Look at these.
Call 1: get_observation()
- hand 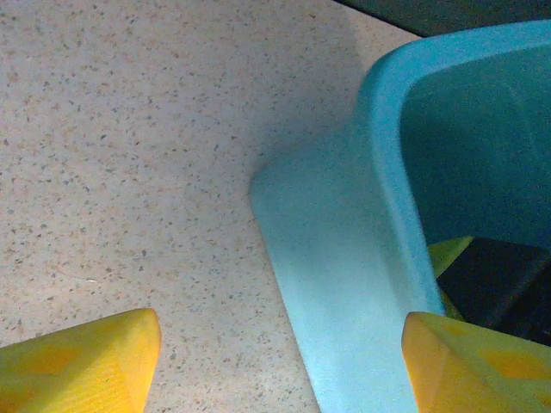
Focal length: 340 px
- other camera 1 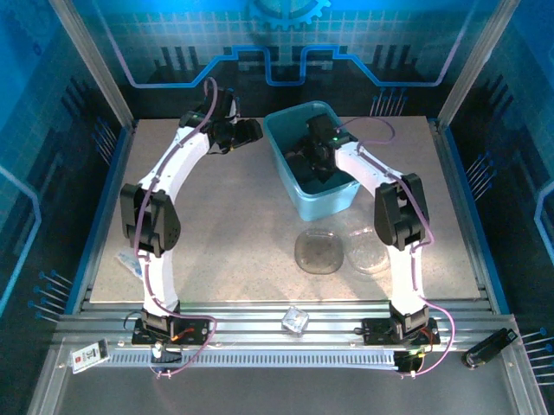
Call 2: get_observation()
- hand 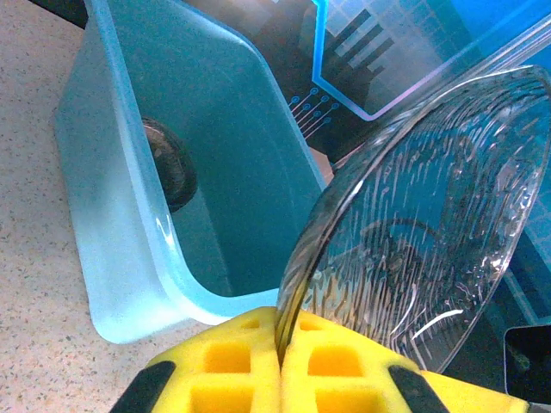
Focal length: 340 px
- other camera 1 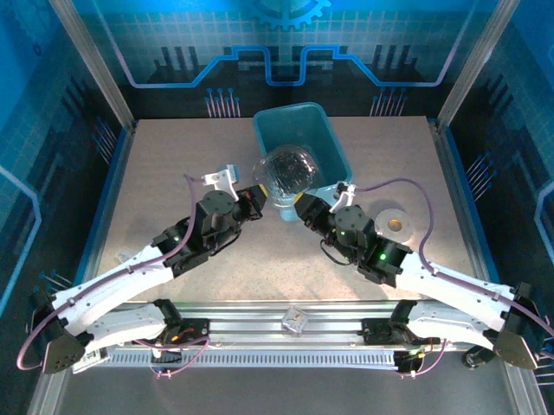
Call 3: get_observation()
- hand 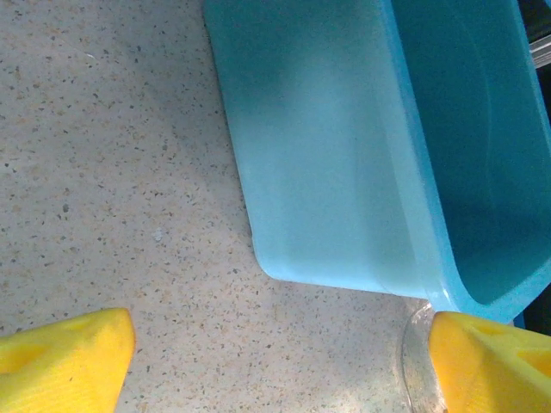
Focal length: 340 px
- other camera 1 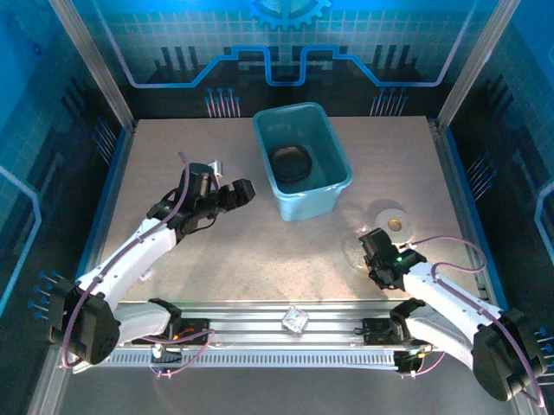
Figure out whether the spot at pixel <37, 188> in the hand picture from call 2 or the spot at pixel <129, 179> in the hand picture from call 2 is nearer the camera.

The spot at pixel <129, 179> in the hand picture from call 2.

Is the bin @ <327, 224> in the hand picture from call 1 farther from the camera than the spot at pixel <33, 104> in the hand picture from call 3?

No.

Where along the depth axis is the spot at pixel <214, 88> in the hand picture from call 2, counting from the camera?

46.6cm.

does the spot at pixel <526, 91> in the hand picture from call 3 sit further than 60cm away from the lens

No.

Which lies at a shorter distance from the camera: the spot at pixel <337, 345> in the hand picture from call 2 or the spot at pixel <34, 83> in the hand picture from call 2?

The spot at pixel <337, 345> in the hand picture from call 2.

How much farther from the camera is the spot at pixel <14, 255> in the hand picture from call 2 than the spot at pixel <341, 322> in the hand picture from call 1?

9.8cm.

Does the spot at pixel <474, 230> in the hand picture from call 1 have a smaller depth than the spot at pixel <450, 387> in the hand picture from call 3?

No.

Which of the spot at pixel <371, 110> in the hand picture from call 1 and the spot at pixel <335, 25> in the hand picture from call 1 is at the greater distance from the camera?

The spot at pixel <335, 25> in the hand picture from call 1.

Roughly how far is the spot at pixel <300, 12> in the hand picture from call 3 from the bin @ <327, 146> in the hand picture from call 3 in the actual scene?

8.4cm.

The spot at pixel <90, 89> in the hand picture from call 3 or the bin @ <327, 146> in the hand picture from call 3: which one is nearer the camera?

The bin @ <327, 146> in the hand picture from call 3.

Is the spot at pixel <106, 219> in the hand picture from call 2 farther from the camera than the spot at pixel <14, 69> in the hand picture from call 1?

Yes.

